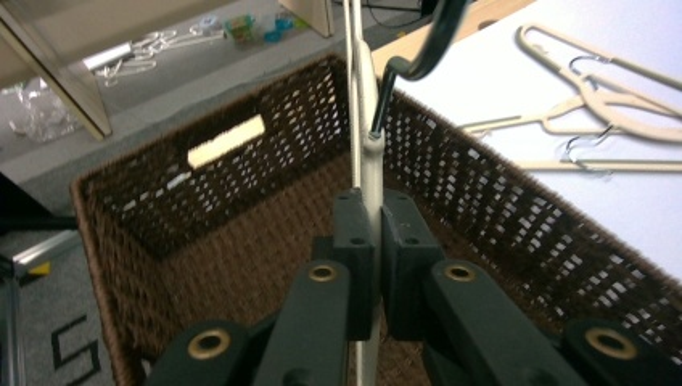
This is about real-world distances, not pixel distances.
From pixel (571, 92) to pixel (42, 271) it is 161.3 cm.
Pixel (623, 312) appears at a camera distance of 20.8 cm.
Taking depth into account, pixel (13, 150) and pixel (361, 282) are 211.4 cm apart.
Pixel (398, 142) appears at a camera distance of 33.3 cm.
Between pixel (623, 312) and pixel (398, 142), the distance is 20.9 cm.
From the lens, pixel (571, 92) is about 43.8 cm away.
